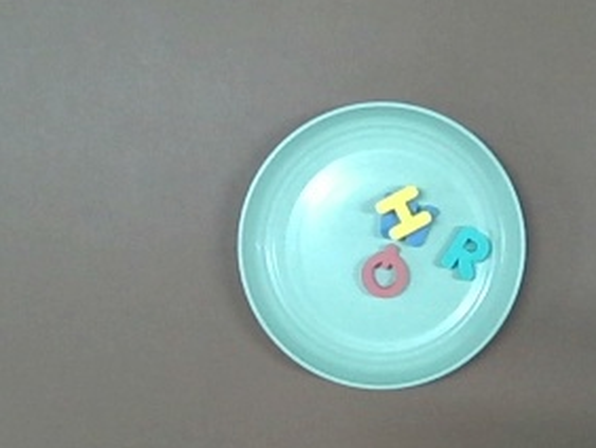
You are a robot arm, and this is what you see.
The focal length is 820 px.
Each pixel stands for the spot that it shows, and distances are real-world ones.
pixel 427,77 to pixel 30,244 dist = 31.3 centimetres
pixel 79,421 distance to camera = 61.7 centimetres
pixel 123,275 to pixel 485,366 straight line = 27.3 centimetres
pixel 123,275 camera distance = 61.2 centimetres
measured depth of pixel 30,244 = 61.9 centimetres
